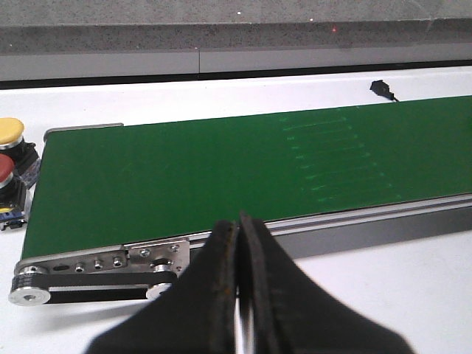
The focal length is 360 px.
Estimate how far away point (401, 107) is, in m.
0.458
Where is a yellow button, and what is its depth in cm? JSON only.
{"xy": [11, 132], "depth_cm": 37.2}
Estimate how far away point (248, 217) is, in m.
0.113
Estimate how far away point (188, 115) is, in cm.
52.8
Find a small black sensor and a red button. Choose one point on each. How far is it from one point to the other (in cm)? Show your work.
Small black sensor: pixel (383, 88), depth ≈ 60.1 cm
Red button: pixel (4, 176), depth ≈ 33.4 cm
Difference in the image plane ≈ 47.1 cm
Depth difference = 60.1 − 33.4 = 26.7 cm
Distance = √(difference in the image plane² + depth difference²) = √(47.1² + 26.7²) = 54.1 cm
